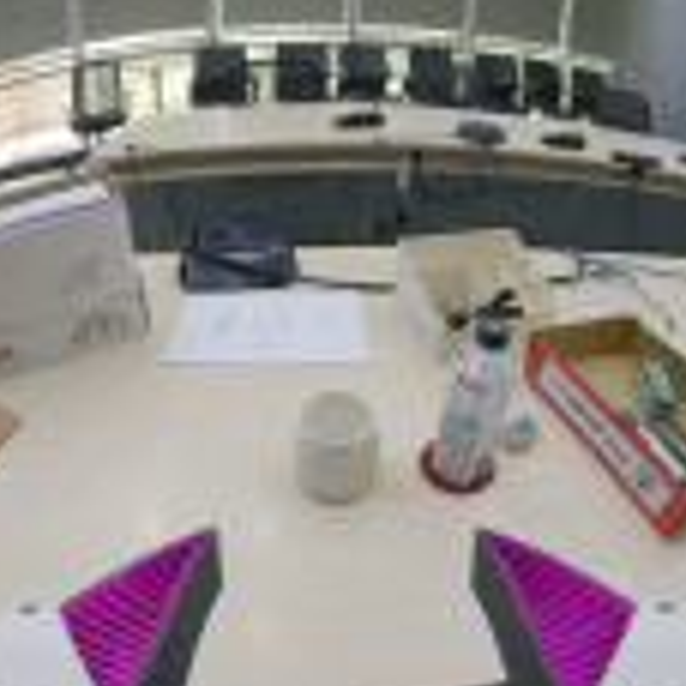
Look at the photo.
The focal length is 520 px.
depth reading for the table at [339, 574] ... 0.46m
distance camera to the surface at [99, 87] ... 4.14m
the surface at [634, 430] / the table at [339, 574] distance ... 0.39m
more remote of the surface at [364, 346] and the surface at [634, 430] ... the surface at [364, 346]
